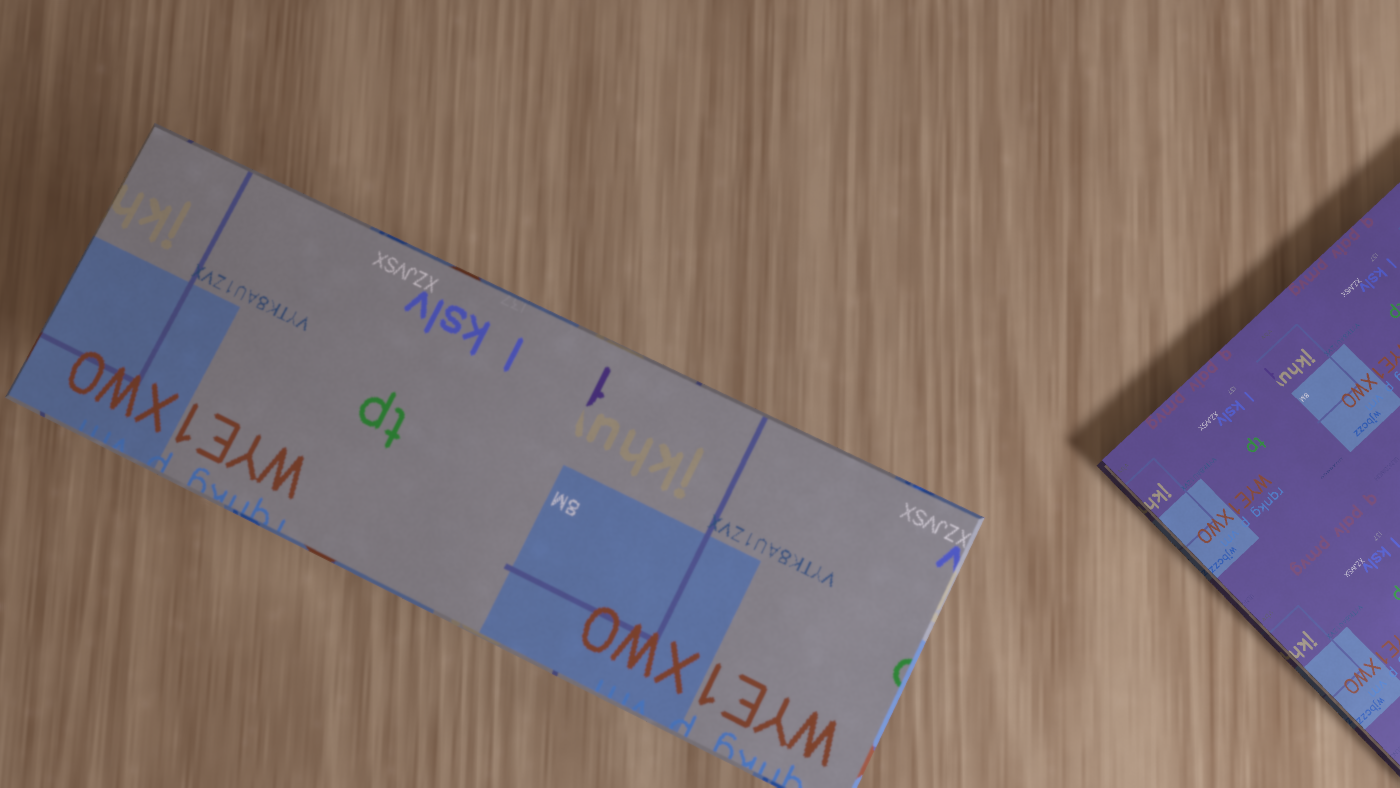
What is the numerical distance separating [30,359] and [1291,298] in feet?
1.404

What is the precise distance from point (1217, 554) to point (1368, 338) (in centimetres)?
8.9

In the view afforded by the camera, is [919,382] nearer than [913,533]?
No

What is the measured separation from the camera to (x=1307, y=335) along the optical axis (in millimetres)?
645

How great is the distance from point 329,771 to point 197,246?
324mm

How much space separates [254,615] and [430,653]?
0.209ft

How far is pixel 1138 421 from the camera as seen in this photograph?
2.161 ft

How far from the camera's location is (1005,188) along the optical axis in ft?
2.217

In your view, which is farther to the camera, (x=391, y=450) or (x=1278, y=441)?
(x=1278, y=441)

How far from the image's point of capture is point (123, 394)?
37.3cm

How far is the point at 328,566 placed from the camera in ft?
2.201

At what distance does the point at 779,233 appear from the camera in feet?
2.228

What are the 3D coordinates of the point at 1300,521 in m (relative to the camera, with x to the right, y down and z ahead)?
(0.198, 0.042, 0.635)

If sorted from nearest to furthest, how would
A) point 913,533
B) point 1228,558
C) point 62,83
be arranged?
1. point 913,533
2. point 1228,558
3. point 62,83

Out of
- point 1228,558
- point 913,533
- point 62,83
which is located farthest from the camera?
point 62,83

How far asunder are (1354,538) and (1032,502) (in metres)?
0.105

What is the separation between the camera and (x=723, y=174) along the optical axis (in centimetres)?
68.4

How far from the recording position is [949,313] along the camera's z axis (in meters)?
0.670

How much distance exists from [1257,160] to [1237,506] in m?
0.124

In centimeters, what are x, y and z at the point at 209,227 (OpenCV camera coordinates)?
(-9.6, -3.3, 37.8)

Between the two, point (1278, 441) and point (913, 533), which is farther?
point (1278, 441)

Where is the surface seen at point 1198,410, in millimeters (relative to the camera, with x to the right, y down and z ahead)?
(167, 6, 644)

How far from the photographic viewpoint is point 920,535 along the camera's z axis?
1.173 ft
